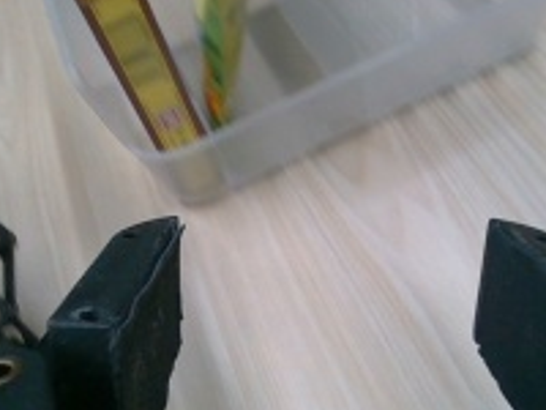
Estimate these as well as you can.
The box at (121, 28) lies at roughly 221 millimeters from the camera.
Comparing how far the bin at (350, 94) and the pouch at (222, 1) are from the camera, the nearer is the pouch.
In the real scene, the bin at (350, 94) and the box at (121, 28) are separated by 107 millimeters, point to point.
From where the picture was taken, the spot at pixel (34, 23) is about 426 millimeters away.
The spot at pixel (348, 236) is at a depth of 276 millimeters.
